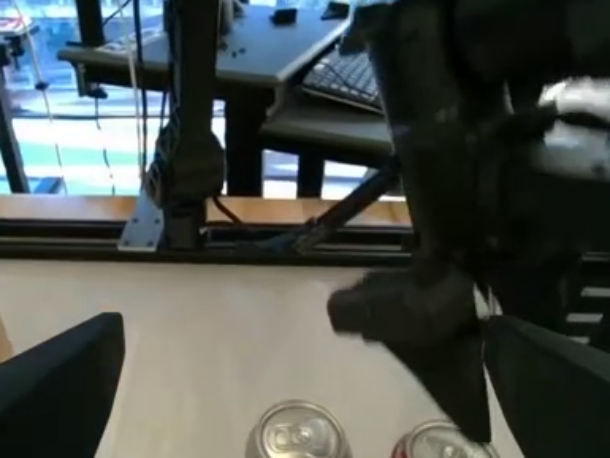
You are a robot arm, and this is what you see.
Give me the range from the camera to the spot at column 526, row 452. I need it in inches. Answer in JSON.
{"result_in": 3.8}

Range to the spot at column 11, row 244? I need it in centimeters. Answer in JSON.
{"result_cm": 62.3}

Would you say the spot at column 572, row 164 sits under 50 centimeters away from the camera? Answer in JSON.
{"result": true}

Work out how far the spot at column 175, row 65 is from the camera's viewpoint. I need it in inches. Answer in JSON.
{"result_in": 20.0}

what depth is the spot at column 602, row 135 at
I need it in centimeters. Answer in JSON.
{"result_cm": 23.5}

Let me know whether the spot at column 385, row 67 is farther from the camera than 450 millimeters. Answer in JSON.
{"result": false}

